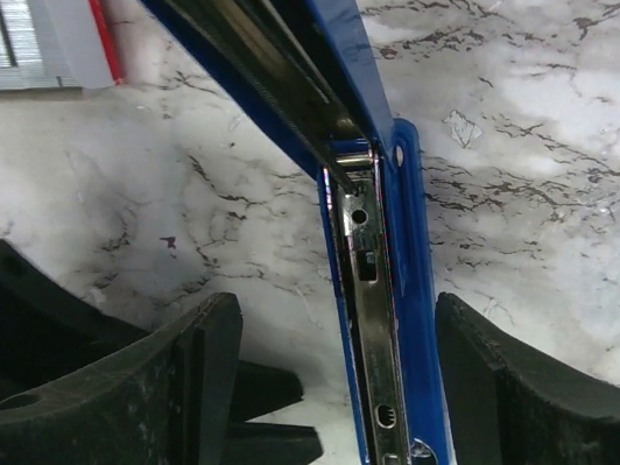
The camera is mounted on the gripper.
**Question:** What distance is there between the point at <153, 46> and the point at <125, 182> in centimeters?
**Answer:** 5.1

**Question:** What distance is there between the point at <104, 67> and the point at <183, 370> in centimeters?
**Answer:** 10.6

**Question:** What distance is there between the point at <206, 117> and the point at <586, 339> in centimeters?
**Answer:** 15.1

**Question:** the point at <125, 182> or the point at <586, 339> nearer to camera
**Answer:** point at <586, 339>

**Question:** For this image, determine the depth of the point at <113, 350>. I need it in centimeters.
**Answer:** 17.4

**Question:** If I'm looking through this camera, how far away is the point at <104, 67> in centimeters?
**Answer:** 16.1

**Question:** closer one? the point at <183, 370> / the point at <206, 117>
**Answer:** point at <183, 370>

